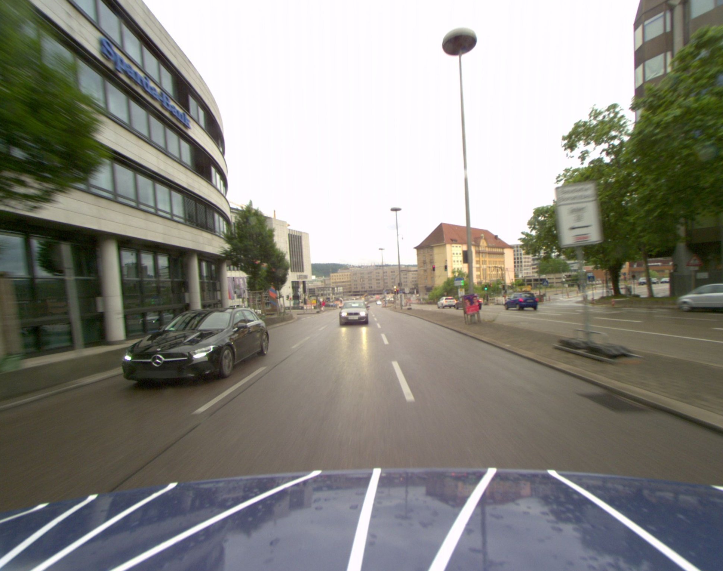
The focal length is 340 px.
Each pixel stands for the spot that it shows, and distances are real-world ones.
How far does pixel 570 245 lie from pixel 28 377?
1034 centimetres

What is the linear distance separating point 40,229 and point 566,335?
19377 mm

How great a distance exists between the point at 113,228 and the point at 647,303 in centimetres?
3397

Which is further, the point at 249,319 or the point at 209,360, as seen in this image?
the point at 249,319

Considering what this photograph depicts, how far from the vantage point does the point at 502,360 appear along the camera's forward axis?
8154mm

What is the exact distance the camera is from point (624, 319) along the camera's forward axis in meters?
16.1

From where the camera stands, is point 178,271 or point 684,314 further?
point 178,271

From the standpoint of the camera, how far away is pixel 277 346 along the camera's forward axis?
1225 centimetres

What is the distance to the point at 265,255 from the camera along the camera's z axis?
67.4ft

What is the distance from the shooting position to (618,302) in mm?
29068

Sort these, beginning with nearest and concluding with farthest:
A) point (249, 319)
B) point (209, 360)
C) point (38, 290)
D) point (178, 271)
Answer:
1. point (209, 360)
2. point (249, 319)
3. point (38, 290)
4. point (178, 271)

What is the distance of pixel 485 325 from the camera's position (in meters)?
14.4

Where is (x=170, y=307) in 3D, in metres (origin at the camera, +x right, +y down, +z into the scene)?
(-11.60, 1.42, 21.36)

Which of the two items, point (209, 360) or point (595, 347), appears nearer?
point (209, 360)

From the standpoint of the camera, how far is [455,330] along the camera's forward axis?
573 inches

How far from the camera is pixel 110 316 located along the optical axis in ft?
51.9

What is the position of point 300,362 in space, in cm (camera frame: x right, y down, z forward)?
(-158, 204, 894)

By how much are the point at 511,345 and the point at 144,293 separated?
18971 mm

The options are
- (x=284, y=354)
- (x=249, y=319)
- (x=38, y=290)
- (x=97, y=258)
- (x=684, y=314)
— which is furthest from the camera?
(x=684, y=314)

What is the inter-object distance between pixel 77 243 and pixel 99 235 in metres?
2.86

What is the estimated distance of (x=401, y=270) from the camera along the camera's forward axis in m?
44.0

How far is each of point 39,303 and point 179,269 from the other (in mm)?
10547

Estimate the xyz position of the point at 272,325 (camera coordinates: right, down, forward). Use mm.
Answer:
(-5301, 2445, 20716)
